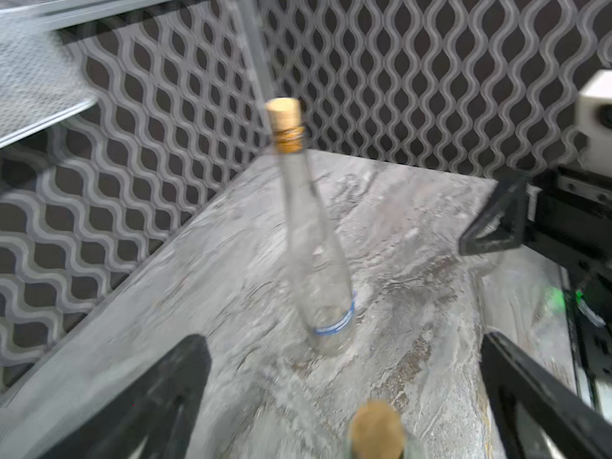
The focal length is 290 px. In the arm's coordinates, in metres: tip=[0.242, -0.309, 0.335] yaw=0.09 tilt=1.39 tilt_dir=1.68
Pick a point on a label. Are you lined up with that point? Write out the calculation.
Label: pixel (334, 328)
Going straight down, the gripper lands at: (358, 409)
Gap right in the image ≈ -0.040 m
Gap up in the image ≈ 0.140 m
Image right, in the arm's axes = (cos(yaw), sin(yaw)) = (cos(0.09), sin(0.09)) = (0.996, 0.090)
Image up, in the arm's axes = (-sin(yaw), cos(yaw)) = (-0.090, 0.996)
Move = gap right × image right + gap up × image up = -0.040 × (0.996, 0.090) + 0.140 × (-0.090, 0.996) = (-0.052, 0.136) m
Target = tip + move = (0.242, -0.309) + (-0.052, 0.136) = (0.190, -0.173) m
Length of the move = √((-0.052)² + 0.136²) = 0.146 m
Lined up (within 0.02 m)? 0.146 ≥ 0.02, so no
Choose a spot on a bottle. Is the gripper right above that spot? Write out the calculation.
Bottle: pixel (317, 264)
Going straight down, the gripper lands at: (358, 409)
Gap right in the image ≈ -0.045 m
Gap up in the image ≈ 0.151 m
Image right, in the arm's axes = (cos(yaw), sin(yaw)) = (cos(0.09), sin(0.09)) = (0.996, 0.090)
Image up, in the arm's axes = (-sin(yaw), cos(yaw)) = (-0.090, 0.996)
Move = gap right × image right + gap up × image up = -0.045 × (0.996, 0.090) + 0.151 × (-0.090, 0.996) = (-0.058, 0.146) m
Target = tip + move = (0.242, -0.309) + (-0.058, 0.146) = (0.184, -0.163) m
Length of the move = √((-0.058)² + 0.146²) = 0.157 m
Lined up (within 0.02 m)? 0.157 ≥ 0.02, so no
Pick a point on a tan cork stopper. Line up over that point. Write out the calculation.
Tan cork stopper: pixel (377, 431)
Going straight down, the gripper lands at: (358, 409)
Gap right in the image ≈ 0.007 m
Gap up in the image ≈ -0.008 m
Image right, in the arm's axes = (cos(yaw), sin(yaw)) = (cos(0.09), sin(0.09)) = (0.996, 0.090)
Image up, in the arm's axes = (-sin(yaw), cos(yaw)) = (-0.090, 0.996)
Move = gap right × image right + gap up × image up = 0.007 × (0.996, 0.090) + (-0.008) × (-0.090, 0.996) = (0.008, -0.007) m
Target = tip + move = (0.242, -0.309) + (0.008, -0.007) = (0.250, -0.316) m
Length of the move = √(0.008² + (-0.007)²) = 0.011 m
Lined up before moving (within 0.02 m)? 0.011 < 0.02, so yes
